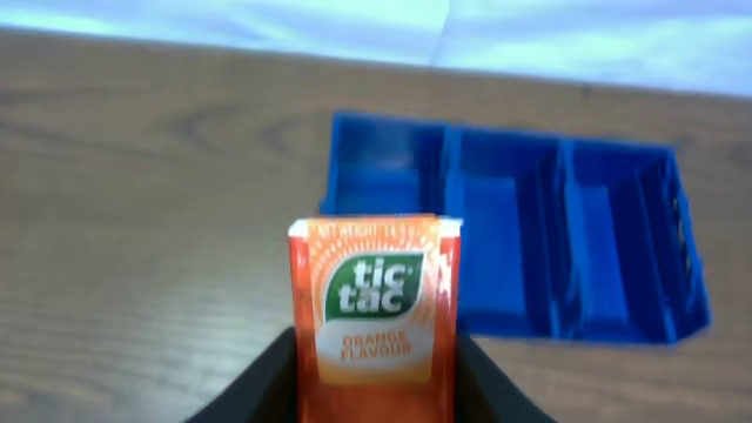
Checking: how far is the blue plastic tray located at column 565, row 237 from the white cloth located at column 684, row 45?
~25 centimetres
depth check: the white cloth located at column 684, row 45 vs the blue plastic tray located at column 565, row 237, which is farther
the white cloth
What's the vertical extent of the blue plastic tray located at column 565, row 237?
~8 centimetres
